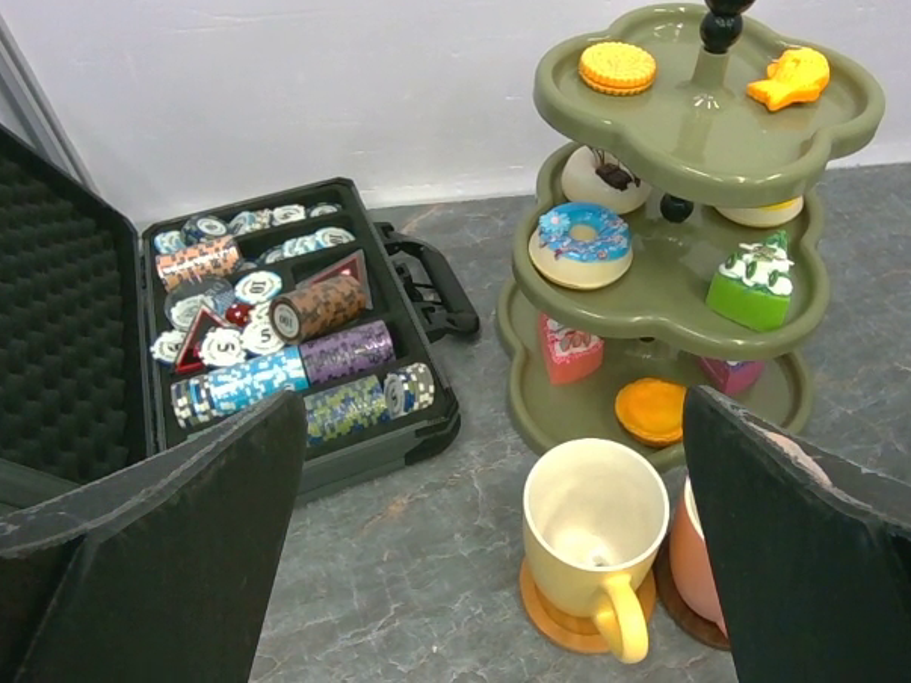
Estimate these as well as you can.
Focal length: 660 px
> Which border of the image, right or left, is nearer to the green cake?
Right
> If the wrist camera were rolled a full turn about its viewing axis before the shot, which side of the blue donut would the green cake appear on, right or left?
Right
